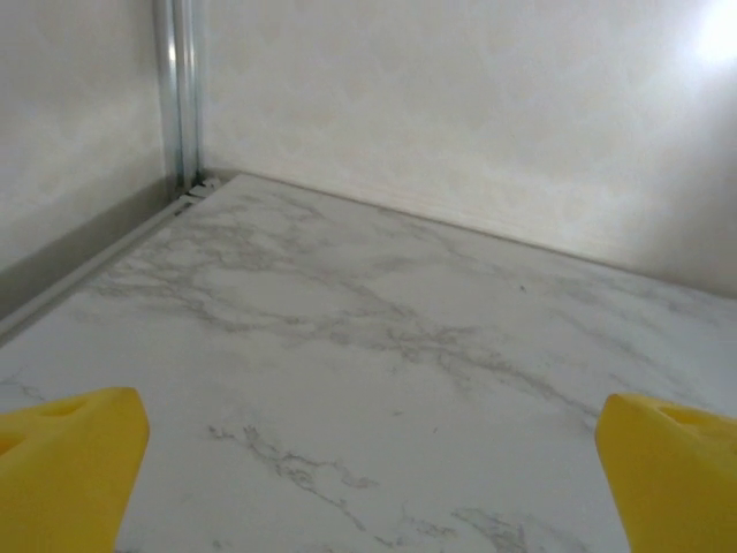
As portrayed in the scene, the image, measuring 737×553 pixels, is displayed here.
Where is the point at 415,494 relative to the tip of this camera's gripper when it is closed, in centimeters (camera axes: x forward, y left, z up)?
(14.4, -2.5, -8.8)

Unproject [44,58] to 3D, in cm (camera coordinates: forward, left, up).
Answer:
(33.7, 24.3, 16.3)

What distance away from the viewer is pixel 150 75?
1.499 ft

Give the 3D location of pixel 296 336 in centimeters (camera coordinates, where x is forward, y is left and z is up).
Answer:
(32.4, 5.1, -4.5)

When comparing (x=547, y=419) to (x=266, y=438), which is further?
(x=547, y=419)

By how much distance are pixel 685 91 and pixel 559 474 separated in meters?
0.35

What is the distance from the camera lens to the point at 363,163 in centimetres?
50.2

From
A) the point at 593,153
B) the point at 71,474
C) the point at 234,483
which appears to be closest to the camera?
the point at 71,474

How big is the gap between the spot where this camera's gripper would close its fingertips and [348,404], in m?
0.19

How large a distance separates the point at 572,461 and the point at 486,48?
355 millimetres

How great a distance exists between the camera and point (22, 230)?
358mm

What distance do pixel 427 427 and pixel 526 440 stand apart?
2.50 inches

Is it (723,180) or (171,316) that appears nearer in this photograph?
(171,316)

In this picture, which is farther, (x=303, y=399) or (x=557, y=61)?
(x=557, y=61)

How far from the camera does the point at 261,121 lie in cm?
50.4

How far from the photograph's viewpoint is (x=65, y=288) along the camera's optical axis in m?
0.34

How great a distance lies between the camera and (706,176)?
1.409ft

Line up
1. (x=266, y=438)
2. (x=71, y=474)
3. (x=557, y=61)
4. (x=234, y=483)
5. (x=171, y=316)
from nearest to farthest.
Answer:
(x=71, y=474)
(x=234, y=483)
(x=266, y=438)
(x=171, y=316)
(x=557, y=61)

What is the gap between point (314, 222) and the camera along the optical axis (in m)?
0.47

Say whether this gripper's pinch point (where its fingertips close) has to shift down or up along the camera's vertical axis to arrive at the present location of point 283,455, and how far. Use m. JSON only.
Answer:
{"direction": "down", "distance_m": 0.069}

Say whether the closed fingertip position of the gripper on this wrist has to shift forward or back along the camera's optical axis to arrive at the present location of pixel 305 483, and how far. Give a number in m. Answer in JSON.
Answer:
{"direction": "forward", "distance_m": 0.139}

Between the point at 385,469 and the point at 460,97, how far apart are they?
13.92 inches

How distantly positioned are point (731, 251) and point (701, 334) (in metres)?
0.11

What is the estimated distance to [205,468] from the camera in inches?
9.12

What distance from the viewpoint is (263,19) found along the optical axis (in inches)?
17.68

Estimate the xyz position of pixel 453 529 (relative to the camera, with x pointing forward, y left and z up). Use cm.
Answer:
(22.7, -4.4, -12.9)

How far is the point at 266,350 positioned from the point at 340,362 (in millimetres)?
51
